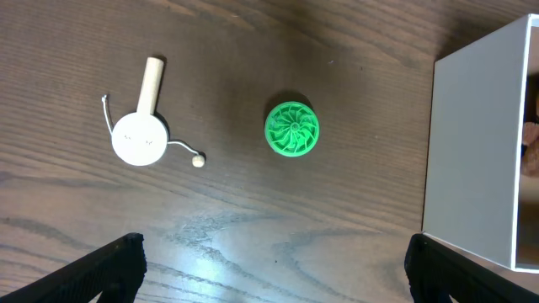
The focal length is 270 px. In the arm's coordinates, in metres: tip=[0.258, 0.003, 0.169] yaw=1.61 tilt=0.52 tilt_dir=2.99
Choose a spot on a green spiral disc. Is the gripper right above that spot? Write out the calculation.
Green spiral disc: at (292, 126)
Where the gripper would land: (251, 195)
Error right in the picture ≈ 0.036 m
Error up in the picture ≈ 0.066 m
Picture right, in the arm's axes = (cos(yaw), sin(yaw)) = (cos(1.61), sin(1.61)) = (-0.039, 0.999)
Picture up, in the arm's axes = (-sin(yaw), cos(yaw)) = (-0.999, -0.039)
Move = error right × picture right + error up × picture up = 0.036 × (-0.039, 0.999) + 0.066 × (-0.999, -0.039) = (-0.067, 0.033) m
Target = tip + move = (0.258, 0.003) + (-0.067, 0.033) = (0.191, 0.036) m
Distance to move = √((-0.067)² + 0.033²) = 0.075 m
Lined up (within 0.02 m)? 0.075 ≥ 0.02, so no
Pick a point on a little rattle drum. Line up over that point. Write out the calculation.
Little rattle drum: at (139, 133)
Where the gripper would land: (251, 195)
Error right in the picture ≈ -0.107 m
Error up in the picture ≈ 0.060 m
Picture right, in the arm's axes = (cos(yaw), sin(yaw)) = (cos(1.61), sin(1.61)) = (-0.039, 0.999)
Picture up, in the arm's axes = (-sin(yaw), cos(yaw)) = (-0.999, -0.039)
Move = error right × picture right + error up × picture up = -0.107 × (-0.039, 0.999) + 0.060 × (-0.999, -0.039) = (-0.056, -0.109) m
Target = tip + move = (0.258, 0.003) + (-0.056, -0.109) = (0.202, -0.106) m
Distance to move = √((-0.056)² + (-0.109)²) = 0.123 m
Lined up before moving (within 0.02 m)? 0.123 ≥ 0.02, so no
